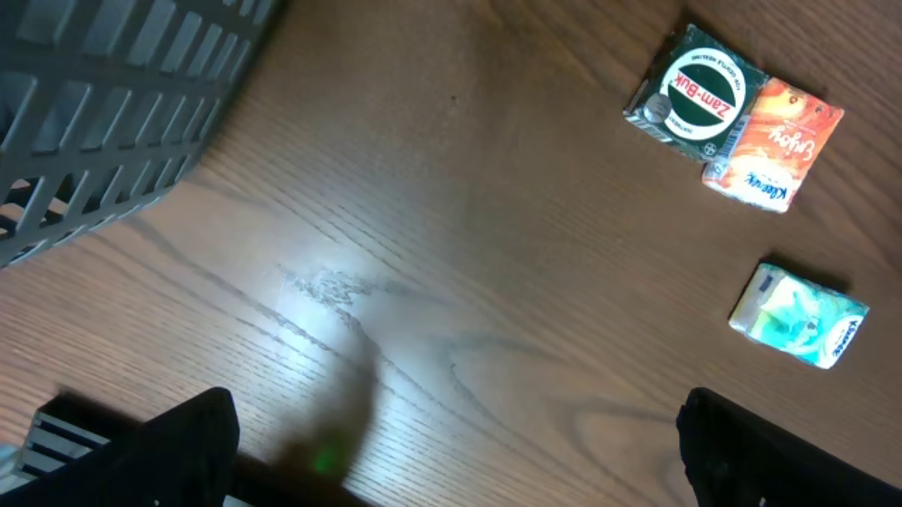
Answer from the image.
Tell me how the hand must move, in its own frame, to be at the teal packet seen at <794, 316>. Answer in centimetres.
23.8 right, 10.6 down, 19.6 forward
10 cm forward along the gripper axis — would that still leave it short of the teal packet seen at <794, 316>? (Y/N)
Y
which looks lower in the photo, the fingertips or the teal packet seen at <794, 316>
the fingertips
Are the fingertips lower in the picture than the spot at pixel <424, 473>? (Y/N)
N
